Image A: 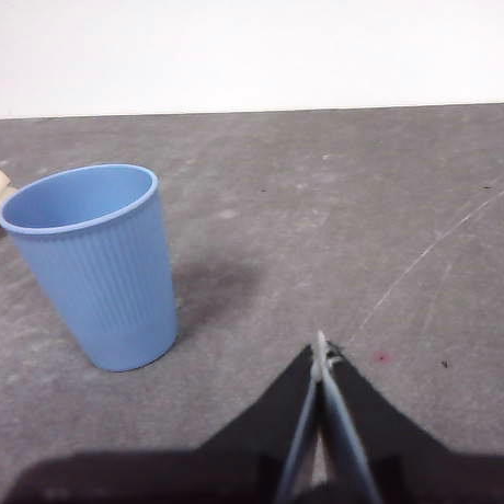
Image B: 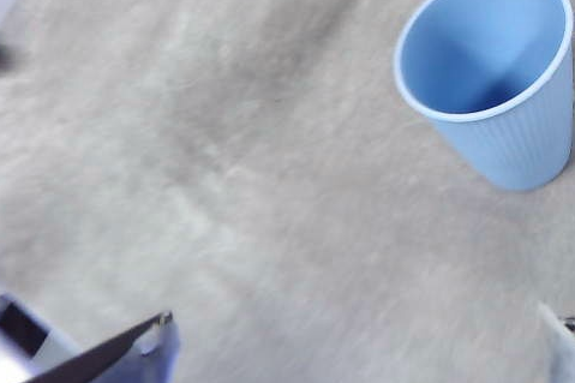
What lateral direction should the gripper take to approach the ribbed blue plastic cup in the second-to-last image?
left
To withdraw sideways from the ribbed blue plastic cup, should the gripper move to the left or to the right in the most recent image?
left
